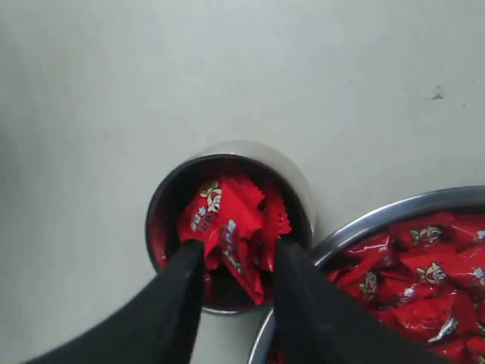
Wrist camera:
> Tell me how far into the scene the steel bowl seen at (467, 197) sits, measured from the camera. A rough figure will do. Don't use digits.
Eighteen centimetres
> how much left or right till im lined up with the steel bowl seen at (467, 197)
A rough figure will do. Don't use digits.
Right: eleven centimetres
